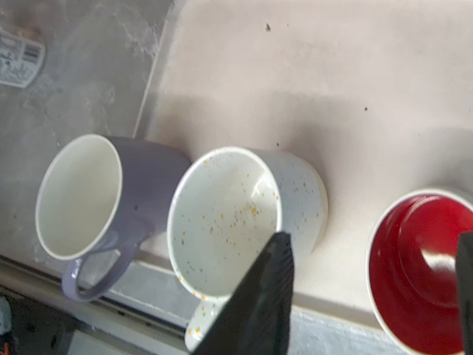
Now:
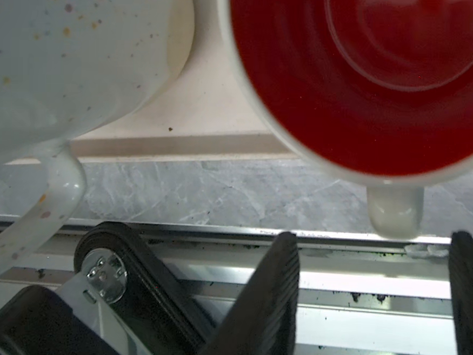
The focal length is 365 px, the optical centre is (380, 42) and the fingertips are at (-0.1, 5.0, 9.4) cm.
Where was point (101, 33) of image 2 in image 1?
[302, 237]
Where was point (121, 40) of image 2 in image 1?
[305, 240]
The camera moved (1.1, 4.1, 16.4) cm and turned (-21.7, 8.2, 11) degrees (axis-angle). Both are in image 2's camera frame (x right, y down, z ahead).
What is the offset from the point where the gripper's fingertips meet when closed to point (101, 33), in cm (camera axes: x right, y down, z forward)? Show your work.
Match in image 1: (302, 237)
Lens distortion: small
Without the rotation = (302, 237) rotated by (21.7, -8.2, -11) degrees = (282, 102)
Parallax in x = 282 - 101 = 181 px
Pixels from centre = 282 - 380 = -98 px
Depth = (focal length * move right - pixels from centre * move ahead) / parallax = (365 * 1.1 - (-98) * 16.4) / 181 = (401.5 - (-1607.2)) / 181 = 2008.7 / 181 = 11.1 cm
Right of the camera = (x - centre x) * depth / focal length = (101 - 380) * 11.1 / 365 = -8.5 cm
Down from the camera = (y - centre y) * depth / focal length = (33 - 42) * 11.1 / 365 = -0.3 cm
Offset = (right, down, depth) - fingertips = (-8.5, -0.3, 11.1) - (-0.1, 5.0, 9.4) = (-8.4, -5.3, 1.7) cm
Between the fingers? no
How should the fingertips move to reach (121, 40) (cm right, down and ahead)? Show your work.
Match in image 1: (305, 240)
Lens distortion: small
Without the rotation = (305, 240) rotated by (21.7, -8.2, -11) degrees = (285, 103)
Parallax in x = 285 - 121 = 164 px
Pixels from centre = 285 - 380 = -95 px
Depth = (focal length * move right - pixels from centre * move ahead) / parallax = (365 * 1.1 - (-95) * 16.4) / 164 = (401.5 - (-1558)) / 164 = 1959.5 / 164 = 11.9 cm
Right of the camera = (x - centre x) * depth / focal length = (121 - 380) * 11.9 / 365 = -8.4 cm
Down from the camera = (y - centre y) * depth / focal length = (40 - 42) * 11.9 / 365 = -0.1 cm
Offset = (right, down, depth) - fingertips = (-8.4, -0.1, 11.9) - (-0.1, 5.0, 9.4) = (-8.3, -5.1, 2.5) cm
Between the fingers? no
